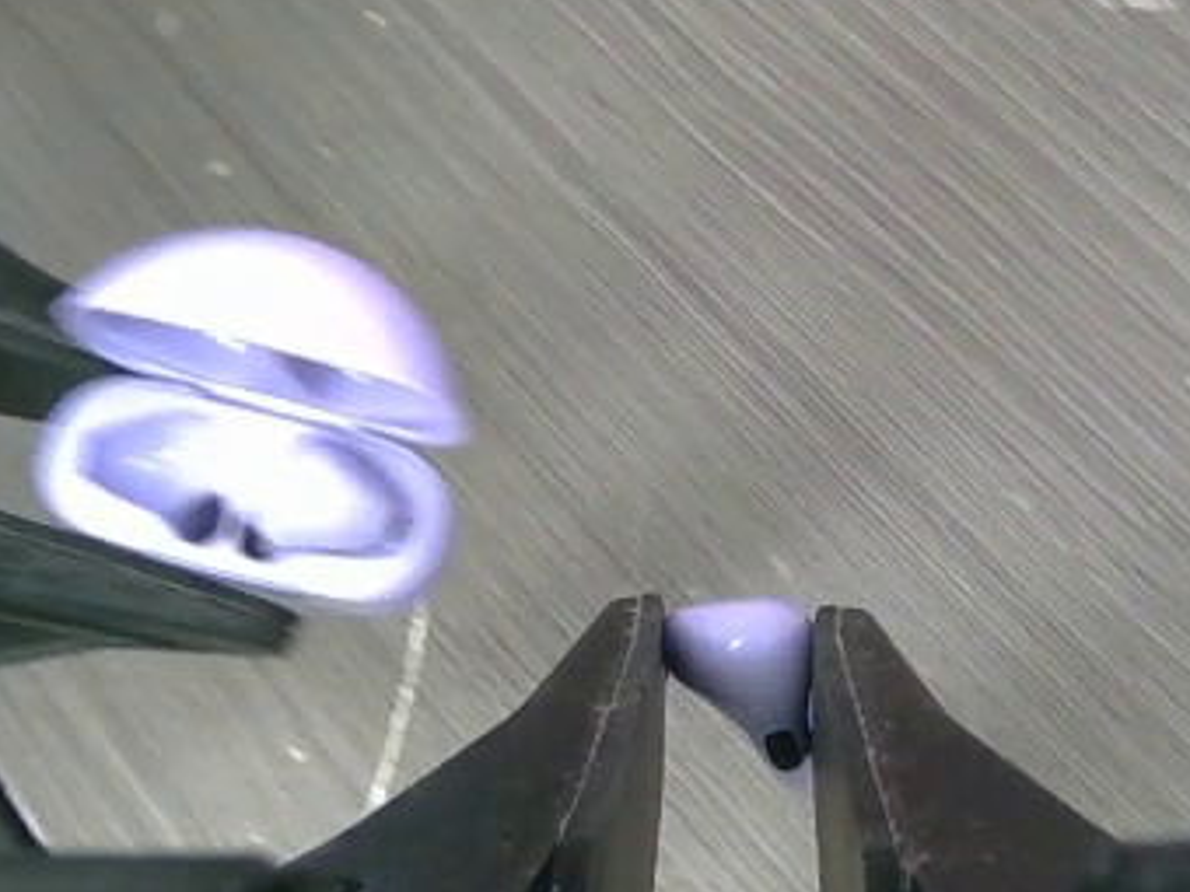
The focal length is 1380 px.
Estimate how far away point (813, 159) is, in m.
0.381
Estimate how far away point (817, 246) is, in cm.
37.4
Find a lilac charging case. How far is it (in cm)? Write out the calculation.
Pixel: (274, 386)
Edges: (88, 384), (454, 443)
Apparent size = sqrt((454 - 88)**2 + (443 - 384)**2) = 371 px
Physical size ~ 4.5 cm
Distance = focal length * physical size / apparent size = 1380 * 4.5 / 371 = 16.7 cm
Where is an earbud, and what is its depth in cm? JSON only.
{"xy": [733, 648], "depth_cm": 13.7}
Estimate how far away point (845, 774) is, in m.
0.096
